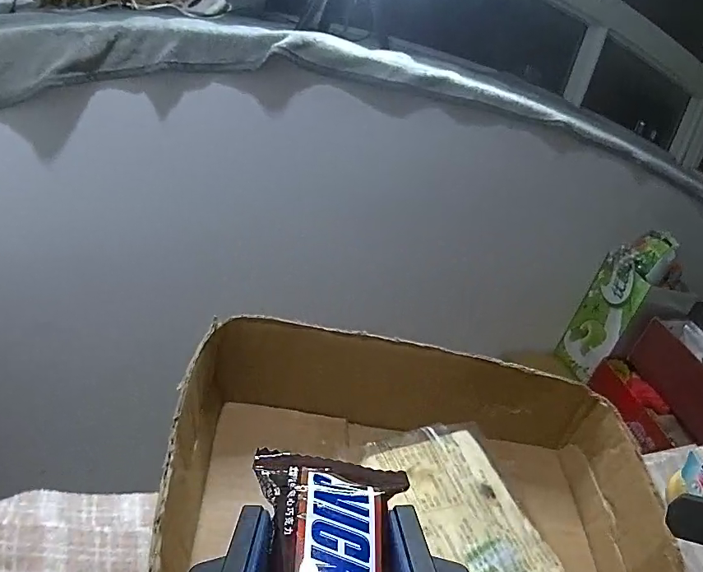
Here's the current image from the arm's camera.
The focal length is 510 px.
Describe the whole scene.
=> A gripper holds a Snickers bar in a dark brown wrapper over an open cardboard box that has a clear-wrapped, printed packet inside. The box sits by a plain pale wall, with a green and white carton and red containers off to the right. Above the wall is a ledge covered with a greyish cloth, and dark windows are behind it.
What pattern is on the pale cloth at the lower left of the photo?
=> A faint plaid
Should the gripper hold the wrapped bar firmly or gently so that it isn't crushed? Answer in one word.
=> Gently
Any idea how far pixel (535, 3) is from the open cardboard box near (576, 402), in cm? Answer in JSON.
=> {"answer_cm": 145.3}
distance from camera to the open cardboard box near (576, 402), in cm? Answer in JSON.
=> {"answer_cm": 31.6}
